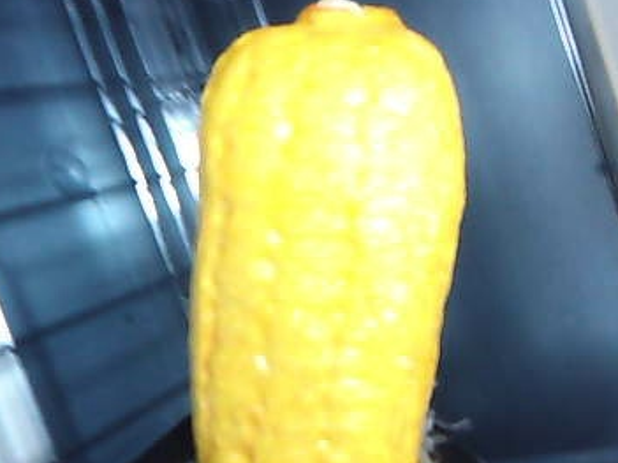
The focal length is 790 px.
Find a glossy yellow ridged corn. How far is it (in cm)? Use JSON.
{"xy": [331, 127], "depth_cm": 9.2}
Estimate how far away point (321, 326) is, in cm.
9.6
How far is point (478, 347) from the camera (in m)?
0.327
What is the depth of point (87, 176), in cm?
25.0
